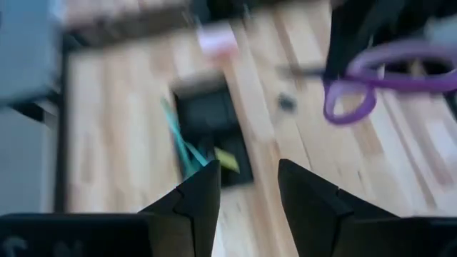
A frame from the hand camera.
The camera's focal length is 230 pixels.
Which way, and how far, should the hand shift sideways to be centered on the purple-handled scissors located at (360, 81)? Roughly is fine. Approximately 10 cm to the right.
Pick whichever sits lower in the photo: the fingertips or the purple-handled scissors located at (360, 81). In the photo, the fingertips appear lower than the purple-handled scissors located at (360, 81).
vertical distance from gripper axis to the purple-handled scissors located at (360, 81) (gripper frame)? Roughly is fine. Just 3 cm up.
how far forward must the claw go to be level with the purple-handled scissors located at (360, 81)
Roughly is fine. 9 cm ahead.
